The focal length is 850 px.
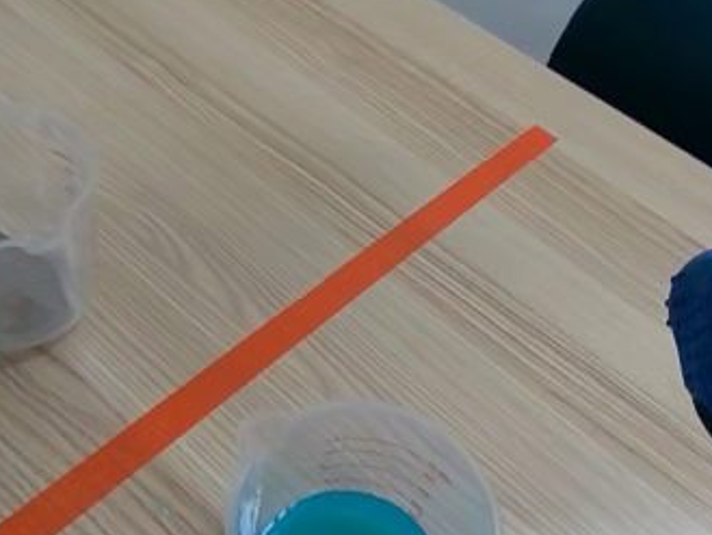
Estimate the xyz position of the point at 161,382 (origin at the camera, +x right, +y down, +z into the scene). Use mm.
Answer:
(-93, 55, 415)

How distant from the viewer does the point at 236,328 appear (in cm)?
44.1

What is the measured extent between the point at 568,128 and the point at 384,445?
0.33 meters

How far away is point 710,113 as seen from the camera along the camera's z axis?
632 mm

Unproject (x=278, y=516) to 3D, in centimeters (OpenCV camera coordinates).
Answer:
(-3.1, 10.1, 34.8)

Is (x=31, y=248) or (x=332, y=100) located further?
(x=332, y=100)

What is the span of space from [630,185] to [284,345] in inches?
10.42

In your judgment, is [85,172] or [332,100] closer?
[85,172]

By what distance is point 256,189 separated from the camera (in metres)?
0.51

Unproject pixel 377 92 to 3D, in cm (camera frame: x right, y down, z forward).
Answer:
(1.5, -12.0, 57.8)

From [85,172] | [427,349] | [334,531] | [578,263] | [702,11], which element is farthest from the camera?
[702,11]

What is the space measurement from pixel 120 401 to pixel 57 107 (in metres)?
0.21

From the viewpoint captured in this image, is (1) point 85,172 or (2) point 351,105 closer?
(1) point 85,172

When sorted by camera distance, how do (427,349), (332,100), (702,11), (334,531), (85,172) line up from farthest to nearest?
(702,11) → (332,100) → (427,349) → (85,172) → (334,531)

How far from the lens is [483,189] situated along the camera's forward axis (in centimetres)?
53.1

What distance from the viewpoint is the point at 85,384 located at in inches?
16.11

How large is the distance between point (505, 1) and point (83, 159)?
0.87m

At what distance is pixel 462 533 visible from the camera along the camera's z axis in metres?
0.32

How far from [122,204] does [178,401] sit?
133mm

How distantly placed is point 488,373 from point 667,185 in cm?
21.3

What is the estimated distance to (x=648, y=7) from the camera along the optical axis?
63.2 centimetres

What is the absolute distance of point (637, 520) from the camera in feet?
1.31

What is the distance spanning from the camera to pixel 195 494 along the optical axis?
380mm
